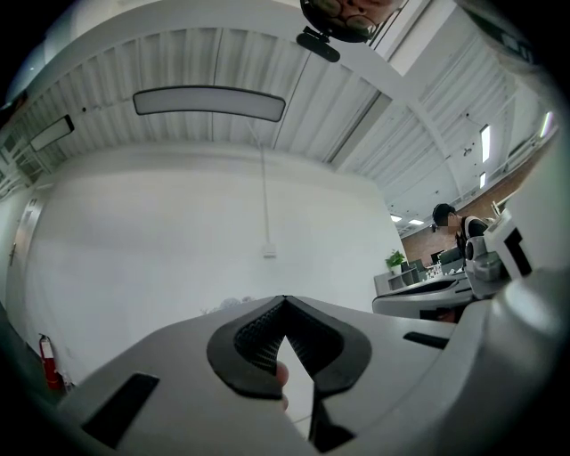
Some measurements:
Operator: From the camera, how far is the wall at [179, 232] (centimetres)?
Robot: It's about 79 centimeters away.
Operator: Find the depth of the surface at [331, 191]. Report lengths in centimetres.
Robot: About 153 centimeters.
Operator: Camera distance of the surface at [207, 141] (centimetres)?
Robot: Estimated at 125 centimeters.
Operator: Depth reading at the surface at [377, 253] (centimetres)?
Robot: About 135 centimeters from the camera.
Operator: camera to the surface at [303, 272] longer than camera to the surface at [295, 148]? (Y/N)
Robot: N
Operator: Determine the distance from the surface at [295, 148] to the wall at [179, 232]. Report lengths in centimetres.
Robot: Somewhere around 156 centimeters.
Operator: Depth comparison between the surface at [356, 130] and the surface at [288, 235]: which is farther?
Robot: The surface at [356, 130], it's more distant.
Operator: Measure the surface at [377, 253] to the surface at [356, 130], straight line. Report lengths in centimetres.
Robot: They're about 148 centimeters apart.
